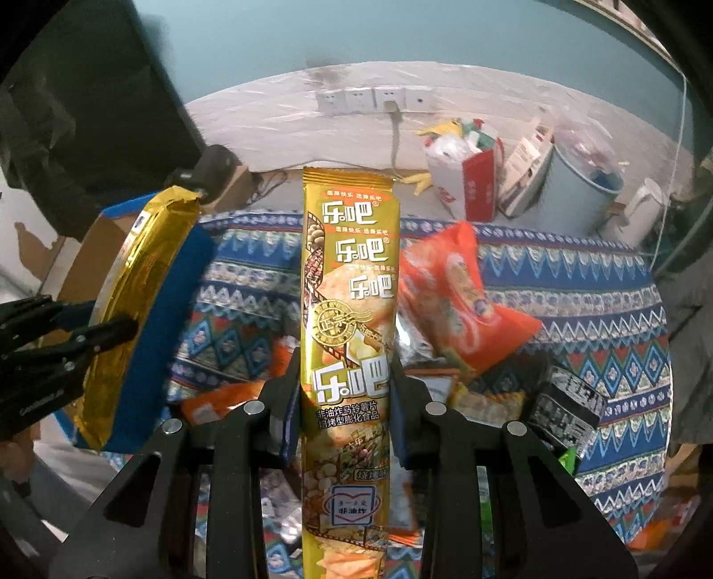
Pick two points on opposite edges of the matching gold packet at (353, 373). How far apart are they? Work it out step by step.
Physical span ~ 3.2 cm
Opposite edges: (301, 373), (389, 374)
Span in the image = sqrt((389 - 301)**2 + (374 - 373)**2) = 88 px
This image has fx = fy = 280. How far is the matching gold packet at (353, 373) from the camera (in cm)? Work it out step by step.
Depth = focal length * physical span / span in the image = 280 * 3.2 / 88 = 10.2 cm
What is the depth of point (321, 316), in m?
0.098
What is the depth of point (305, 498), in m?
0.084
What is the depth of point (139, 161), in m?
0.618
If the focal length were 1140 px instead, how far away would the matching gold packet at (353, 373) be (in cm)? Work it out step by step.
Depth = focal length * physical span / span in the image = 1140 * 3.2 / 88 = 41.5 cm
